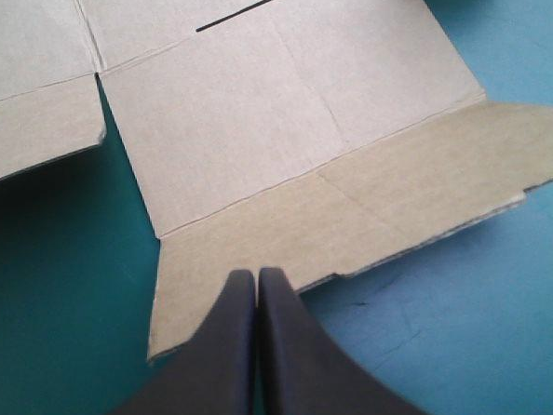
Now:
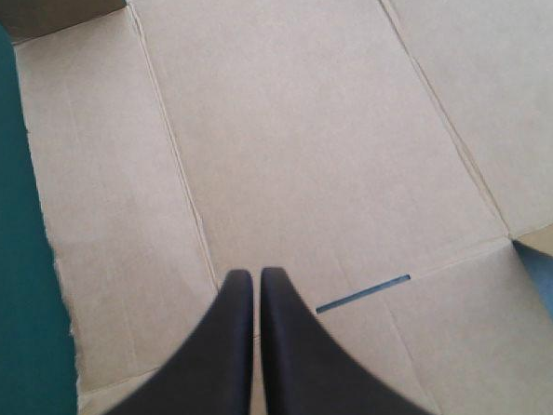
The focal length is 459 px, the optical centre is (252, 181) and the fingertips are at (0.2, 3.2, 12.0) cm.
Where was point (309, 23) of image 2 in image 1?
out of view
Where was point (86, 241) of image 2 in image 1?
out of view
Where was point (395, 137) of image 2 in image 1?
out of view
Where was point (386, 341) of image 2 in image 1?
[268, 46]
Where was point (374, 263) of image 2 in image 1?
out of view
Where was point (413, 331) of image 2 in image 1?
[295, 35]
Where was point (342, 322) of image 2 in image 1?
[223, 35]
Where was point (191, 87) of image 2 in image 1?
out of view
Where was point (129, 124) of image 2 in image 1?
out of view
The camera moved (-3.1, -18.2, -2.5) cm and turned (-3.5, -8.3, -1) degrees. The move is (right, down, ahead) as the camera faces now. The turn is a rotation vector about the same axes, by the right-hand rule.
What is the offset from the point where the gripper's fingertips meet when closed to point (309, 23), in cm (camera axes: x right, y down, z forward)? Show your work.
Match in image 1: out of view, so can't triangulate
Depth ≈ 32.9 cm
Right of the camera = (x - centre x) * depth / focal length = (309 - 252) * 32.9 / 459 = 4.1 cm
Down from the camera = (y - centre y) * depth / focal length = (23 - 181) * 32.9 / 459 = -11.3 cm
From the fingertips = (right, down, depth) - fingertips = (4.1, -11.3, 32.9) - (0.2, 3.2, 12.0) = (3.9, -14.5, 20.9) cm
Between the fingers? no
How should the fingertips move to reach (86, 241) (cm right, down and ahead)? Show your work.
Match in image 1: out of view, so can't triangulate
Depth ≈ 32.8 cm
Right of the camera = (x - centre x) * depth / focal length = (86 - 252) * 32.8 / 459 = -11.9 cm
Down from the camera = (y - centre y) * depth / focal length = (241 - 181) * 32.8 / 459 = 4.3 cm
From the fingertips = (right, down, depth) - fingertips = (-11.9, 4.3, 32.8) - (0.2, 3.2, 12.0) = (-12.1, 1.1, 20.8) cm
Between the fingers? no
